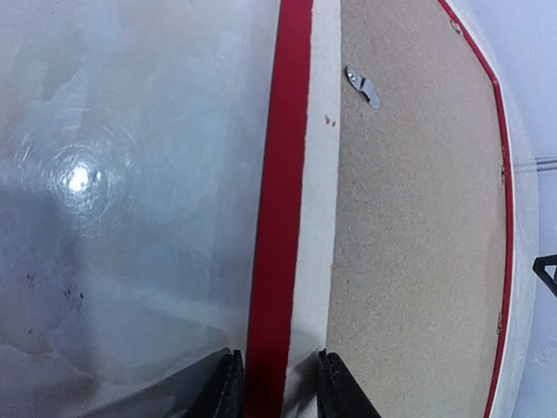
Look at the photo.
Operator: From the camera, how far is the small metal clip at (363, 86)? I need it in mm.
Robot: 142
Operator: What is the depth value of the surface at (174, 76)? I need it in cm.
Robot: 9.0
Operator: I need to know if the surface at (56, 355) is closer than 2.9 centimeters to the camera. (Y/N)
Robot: N
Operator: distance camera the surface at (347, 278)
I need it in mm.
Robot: 124
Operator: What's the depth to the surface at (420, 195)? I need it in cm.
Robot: 16.9
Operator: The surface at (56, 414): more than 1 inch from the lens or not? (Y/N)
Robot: Y
